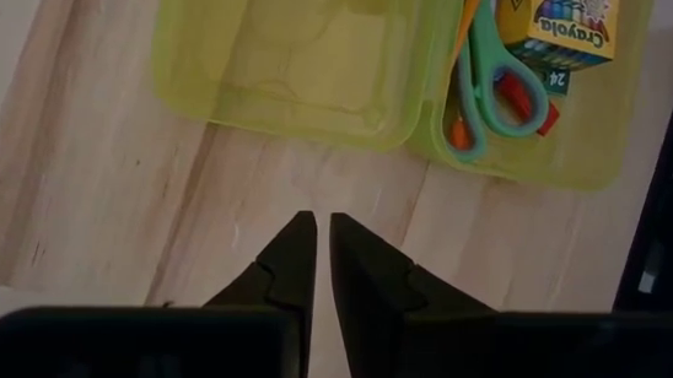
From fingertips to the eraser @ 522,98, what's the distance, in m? I estimate 0.201 m.
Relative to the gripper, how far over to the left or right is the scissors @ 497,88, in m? Roughly 0.121 m to the right for the scissors @ 497,88.
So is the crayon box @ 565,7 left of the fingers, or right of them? Right, I think.
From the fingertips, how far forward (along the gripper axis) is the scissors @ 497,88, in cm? 15.7 cm ahead.
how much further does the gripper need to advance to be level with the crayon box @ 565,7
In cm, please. Roughly 15.4 cm.
